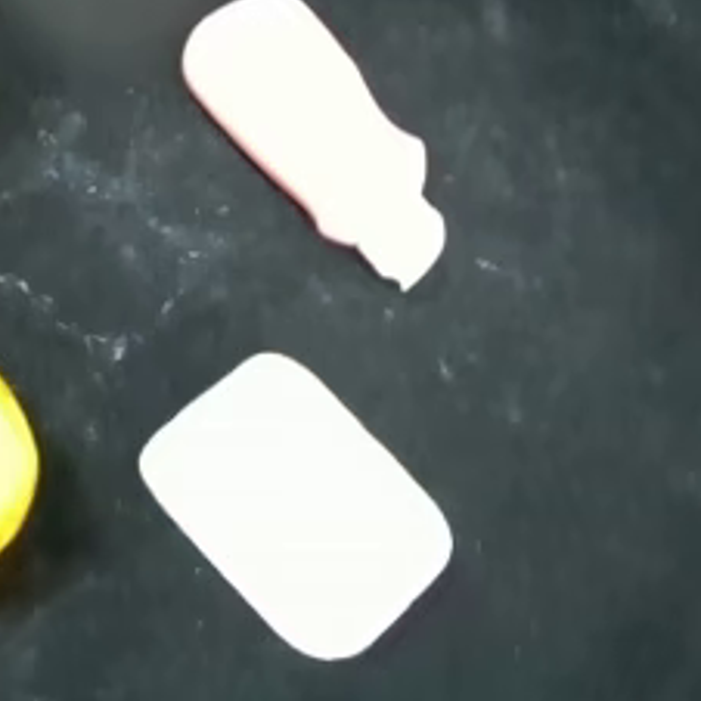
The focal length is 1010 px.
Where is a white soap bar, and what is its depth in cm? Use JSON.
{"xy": [314, 522], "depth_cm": 29.8}
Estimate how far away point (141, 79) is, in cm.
36.5
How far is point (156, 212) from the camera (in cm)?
34.3
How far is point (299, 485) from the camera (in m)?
0.302
